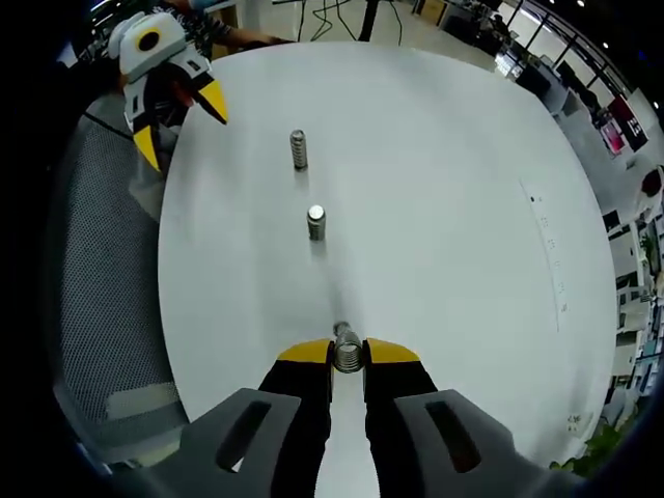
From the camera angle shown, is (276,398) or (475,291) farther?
(475,291)

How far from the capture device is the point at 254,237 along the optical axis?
22.0cm

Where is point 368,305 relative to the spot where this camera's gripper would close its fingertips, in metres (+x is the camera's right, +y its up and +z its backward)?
(0.024, 0.004, -0.085)

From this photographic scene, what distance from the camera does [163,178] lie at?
0.240 meters

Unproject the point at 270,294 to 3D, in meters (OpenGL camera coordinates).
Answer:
(-0.069, -0.046, -0.205)

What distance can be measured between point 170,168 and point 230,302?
22.3cm

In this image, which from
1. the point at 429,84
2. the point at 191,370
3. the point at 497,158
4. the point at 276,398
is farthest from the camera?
the point at 429,84

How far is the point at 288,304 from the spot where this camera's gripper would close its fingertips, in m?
0.096

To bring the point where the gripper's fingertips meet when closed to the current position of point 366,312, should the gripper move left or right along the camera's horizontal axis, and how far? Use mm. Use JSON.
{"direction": "right", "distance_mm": 21}

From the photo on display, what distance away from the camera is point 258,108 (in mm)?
276

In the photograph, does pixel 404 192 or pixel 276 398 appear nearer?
pixel 276 398

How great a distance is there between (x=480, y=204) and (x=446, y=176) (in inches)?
2.52

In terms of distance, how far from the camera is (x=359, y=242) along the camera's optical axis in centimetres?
22.9

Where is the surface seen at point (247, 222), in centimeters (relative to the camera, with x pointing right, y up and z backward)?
(-10.1, 2.6, -22.4)

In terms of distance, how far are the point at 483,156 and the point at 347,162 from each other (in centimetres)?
24.4

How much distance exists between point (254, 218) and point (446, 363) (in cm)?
26.6

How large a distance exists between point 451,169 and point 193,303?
369mm

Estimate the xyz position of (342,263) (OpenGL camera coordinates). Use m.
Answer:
(0.002, -0.016, -0.221)

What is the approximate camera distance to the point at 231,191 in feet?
0.764

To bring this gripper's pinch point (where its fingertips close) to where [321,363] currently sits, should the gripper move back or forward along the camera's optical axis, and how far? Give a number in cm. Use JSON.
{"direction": "back", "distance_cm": 4.2}

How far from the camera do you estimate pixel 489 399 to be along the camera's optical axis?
18.5 centimetres

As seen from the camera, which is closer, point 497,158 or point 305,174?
point 305,174

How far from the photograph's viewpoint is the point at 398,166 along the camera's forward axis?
26.3 centimetres

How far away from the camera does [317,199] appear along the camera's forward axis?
0.238 meters

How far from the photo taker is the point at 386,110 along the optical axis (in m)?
0.295

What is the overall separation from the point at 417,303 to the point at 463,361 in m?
0.096

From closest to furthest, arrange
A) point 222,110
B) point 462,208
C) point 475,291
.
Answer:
1. point 222,110
2. point 475,291
3. point 462,208
